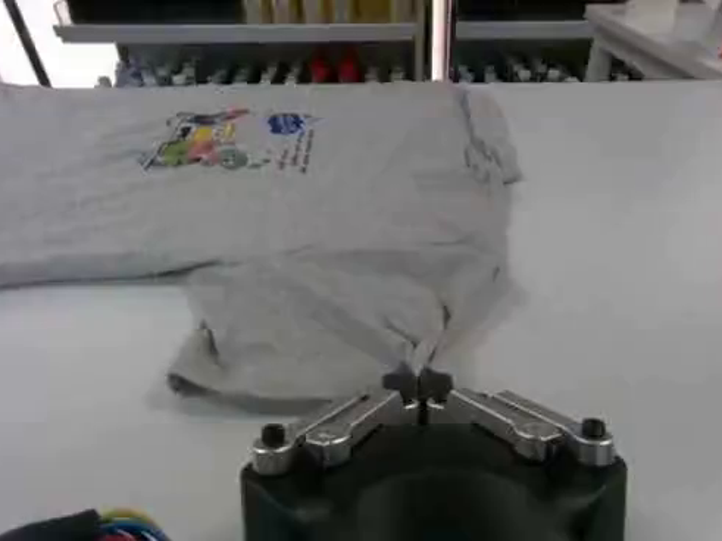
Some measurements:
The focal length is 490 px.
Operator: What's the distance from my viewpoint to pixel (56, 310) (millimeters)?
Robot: 287 mm
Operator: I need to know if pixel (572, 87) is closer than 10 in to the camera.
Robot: Nope
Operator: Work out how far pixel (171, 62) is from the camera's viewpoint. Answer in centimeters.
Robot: 146.9 cm
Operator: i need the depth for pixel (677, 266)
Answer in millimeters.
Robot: 287 mm
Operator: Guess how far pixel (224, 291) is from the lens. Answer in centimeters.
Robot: 28.7 cm
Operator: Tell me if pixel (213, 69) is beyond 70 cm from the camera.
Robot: Yep
